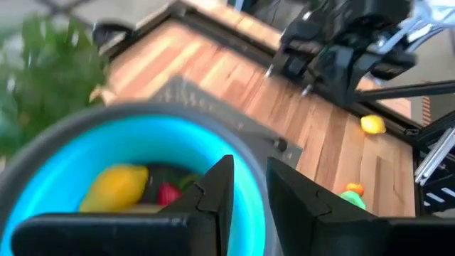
Prompt: From the jaws, how far left or right is the orange-yellow pear-shaped toy fruit at (117,188)? Round it.
Response: 11 centimeters to the left.

Prompt: Would a 5 centimeters advance of the TCP along its approach vector fall short of the orange-yellow pear-shaped toy fruit at (117,188)? Answer yes or no.
Response: Yes.

Prompt: With depth held fixed, what translation aligns the gripper with the red strawberry? Round it.
Response: 7 centimeters to the left / 8 centimeters down.

